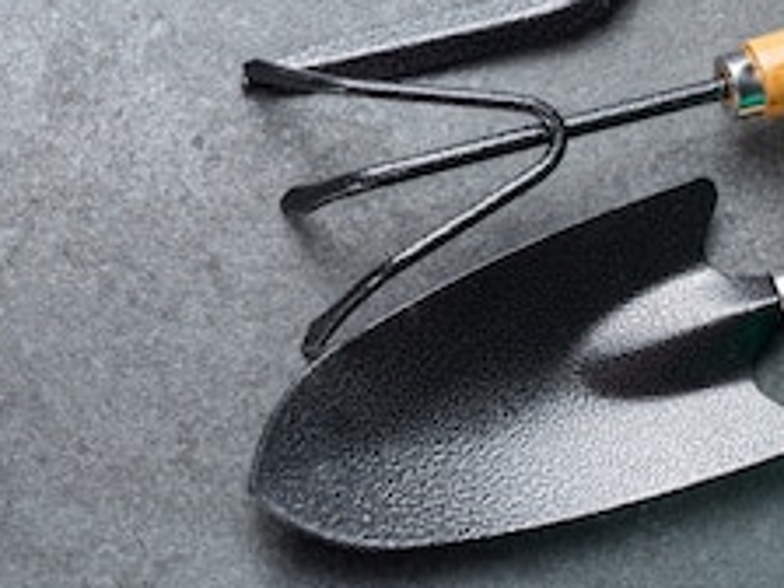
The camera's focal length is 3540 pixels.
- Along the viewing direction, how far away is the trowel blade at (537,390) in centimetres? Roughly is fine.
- 94 centimetres, roughly.
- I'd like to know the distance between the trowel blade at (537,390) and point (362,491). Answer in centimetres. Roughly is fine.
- They're about 5 centimetres apart.
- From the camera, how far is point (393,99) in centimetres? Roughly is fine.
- 93 centimetres from the camera.
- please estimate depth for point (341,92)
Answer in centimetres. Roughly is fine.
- That's 93 centimetres.
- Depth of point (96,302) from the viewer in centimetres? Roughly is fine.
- It's about 95 centimetres away.
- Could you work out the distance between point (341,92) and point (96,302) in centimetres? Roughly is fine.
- About 9 centimetres.
